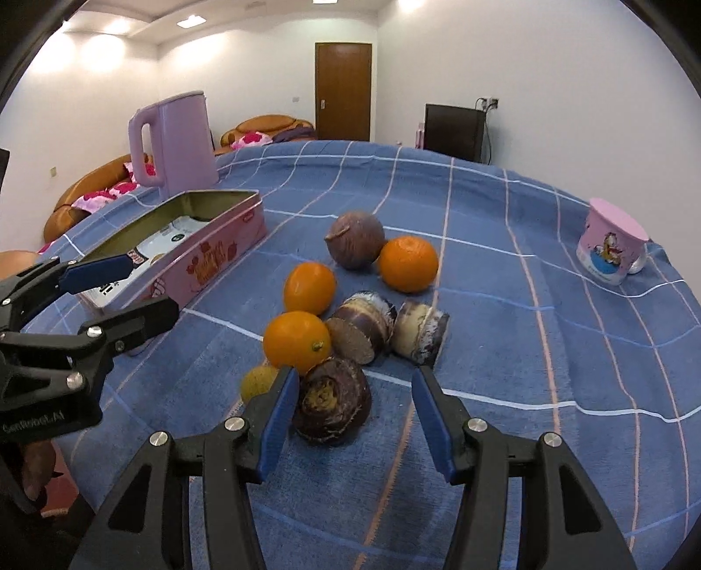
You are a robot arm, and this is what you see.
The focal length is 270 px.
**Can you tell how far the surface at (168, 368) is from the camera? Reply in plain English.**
14.3 cm from the camera.

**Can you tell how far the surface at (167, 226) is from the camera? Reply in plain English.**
28.5 cm from the camera.

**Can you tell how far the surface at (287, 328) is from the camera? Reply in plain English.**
13.3 cm from the camera.

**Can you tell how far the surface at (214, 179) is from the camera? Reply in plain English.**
46.5 cm from the camera.

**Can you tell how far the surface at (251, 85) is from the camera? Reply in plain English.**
287.8 cm from the camera.

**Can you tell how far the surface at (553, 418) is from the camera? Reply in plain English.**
11.2 cm from the camera.

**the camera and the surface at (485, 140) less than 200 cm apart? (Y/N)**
Y.

